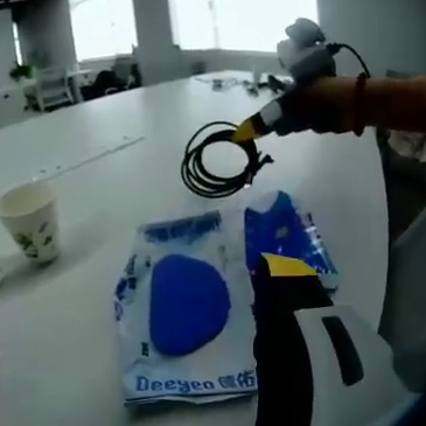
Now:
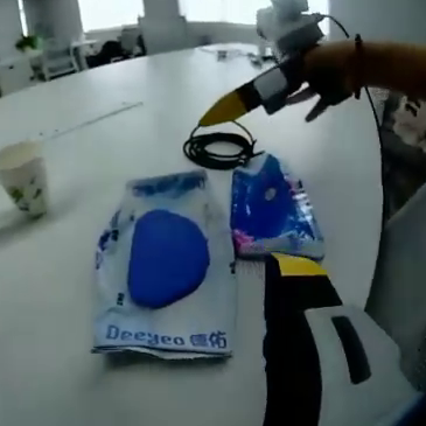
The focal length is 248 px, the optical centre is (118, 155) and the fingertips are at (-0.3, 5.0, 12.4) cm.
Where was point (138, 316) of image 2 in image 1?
[165, 366]
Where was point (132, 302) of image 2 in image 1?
[157, 352]
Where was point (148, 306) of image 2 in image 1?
[174, 354]
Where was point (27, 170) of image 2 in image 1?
[36, 218]
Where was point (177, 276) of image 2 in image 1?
[200, 321]
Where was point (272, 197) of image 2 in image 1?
[285, 234]
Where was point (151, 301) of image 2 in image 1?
[176, 349]
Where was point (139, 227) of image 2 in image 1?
[156, 272]
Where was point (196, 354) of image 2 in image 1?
[226, 396]
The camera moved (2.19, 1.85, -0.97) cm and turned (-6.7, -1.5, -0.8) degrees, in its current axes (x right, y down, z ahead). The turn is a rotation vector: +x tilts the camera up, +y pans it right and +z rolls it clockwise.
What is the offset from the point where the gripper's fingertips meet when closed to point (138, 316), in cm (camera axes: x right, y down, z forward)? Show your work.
In image 1: (165, 366)
Lens distortion: too large to triangulate
Depth by eye ≈ 16.6 cm
Right of the camera ≈ 1.6 cm
Down from the camera ≈ 12.8 cm
Offset = (right, down, depth) − fingertips = (1.6, 12.8, 16.6) − (-0.3, 5.0, 12.4) = (1.9, 7.8, 4.2) cm
Between the fingers? no
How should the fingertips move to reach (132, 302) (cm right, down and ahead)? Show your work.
In image 1: (157, 352)
Lens distortion: too large to triangulate
Depth by eye ≈ 17.9 cm
Right of the camera ≈ 1.2 cm
Down from the camera ≈ 12.2 cm
Offset = (right, down, depth) − fingertips = (1.2, 12.2, 17.9) − (-0.3, 5.0, 12.4) = (1.5, 7.2, 5.5) cm
Between the fingers? no
